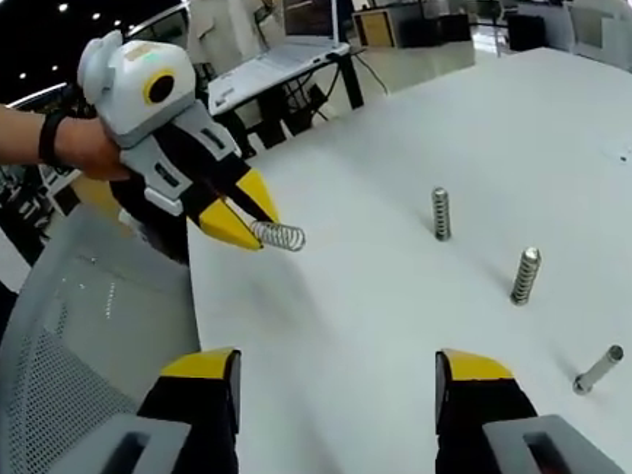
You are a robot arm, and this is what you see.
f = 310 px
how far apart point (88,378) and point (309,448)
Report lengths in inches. Roughly 8 in.
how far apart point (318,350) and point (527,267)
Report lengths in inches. Roughly 7 in.
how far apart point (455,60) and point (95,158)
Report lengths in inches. Roughly 160 in.
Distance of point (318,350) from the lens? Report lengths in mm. Roughly 251 mm.
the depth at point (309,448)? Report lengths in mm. Roughly 190 mm.
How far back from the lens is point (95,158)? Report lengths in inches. Roughly 9 in.
